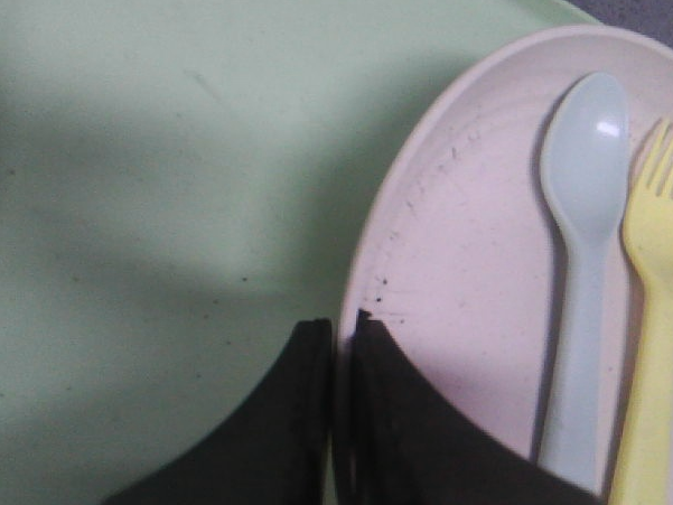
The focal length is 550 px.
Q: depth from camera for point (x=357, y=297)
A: Roughly 12.1 cm.
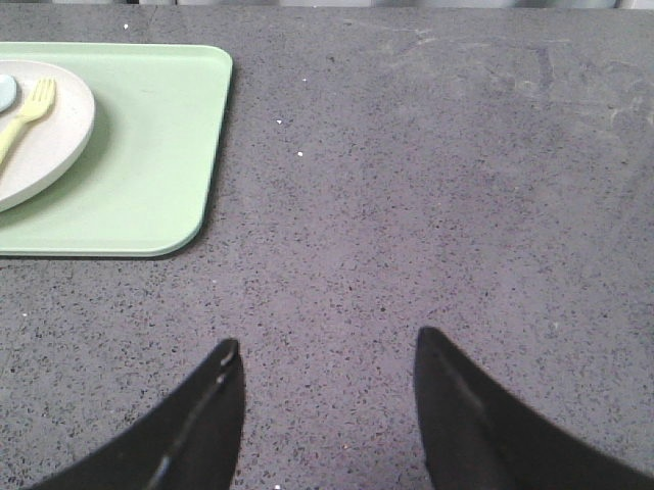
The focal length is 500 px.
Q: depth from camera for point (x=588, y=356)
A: Roughly 32.0 cm.
